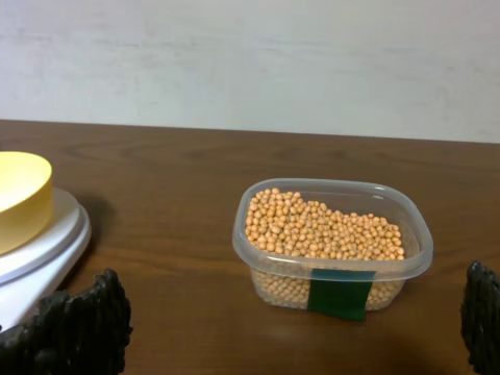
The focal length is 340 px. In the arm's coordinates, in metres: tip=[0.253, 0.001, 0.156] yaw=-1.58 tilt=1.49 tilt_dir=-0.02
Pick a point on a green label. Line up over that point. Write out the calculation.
Green label: pixel (335, 294)
Spot straight below the gripper: below the picture
Offset right in the picture ≈ 0.042 m
Offset up in the picture ≈ 0.125 m
Picture right, in the arm's axes = (cos(yaw), sin(yaw)) = (cos(-1.58), sin(-1.58)) = (-0.009, -1.000)
Picture up, in the arm's axes = (-sin(yaw), cos(yaw)) = (1.000, -0.009)
Move = offset right × picture right + offset up × picture up = 0.042 × (-0.009, -1.000) + 0.125 × (1.000, -0.009) = (0.125, -0.043) m
New position = tip + move = (0.253, 0.001) + (0.125, -0.043) = (0.378, -0.042) m
Length of the move = √(0.125² + (-0.043)²) = 0.132 m
Lined up before moving (within 0.02 m)? 0.132 ≥ 0.02, so no
